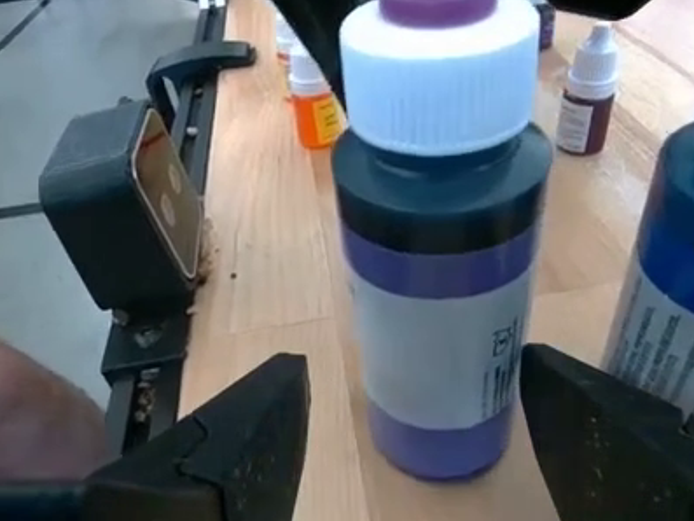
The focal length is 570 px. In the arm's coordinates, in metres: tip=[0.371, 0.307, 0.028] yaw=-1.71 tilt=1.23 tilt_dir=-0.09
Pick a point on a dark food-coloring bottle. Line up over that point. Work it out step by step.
Dark food-coloring bottle: pixel (443, 151)
Going straight down, the gripper lands at: (418, 365)
Gap right in the picture ≈ 0.007 m
Gap up in the picture ≈ 0.001 m
Picture right, in the arm's axes = (cos(yaw), sin(yaw)) = (cos(-1.71), sin(-1.71)) = (-0.139, -0.990)
Picture up, in the arm's axes = (-sin(yaw), cos(yaw)) = (0.990, -0.139)
Move = gap right × picture right + gap up × picture up = 0.007 × (-0.139, -0.990) + 0.001 × (0.990, -0.139) = (0.000, -0.007) m
Target = tip + move = (0.371, 0.307) + (0.000, -0.007) = (0.371, 0.300) m
Length of the move = √(0.000² + (-0.007)²) = 0.007 m
Lined up before the move (within 0.02 m)? 0.007 < 0.02, so yes
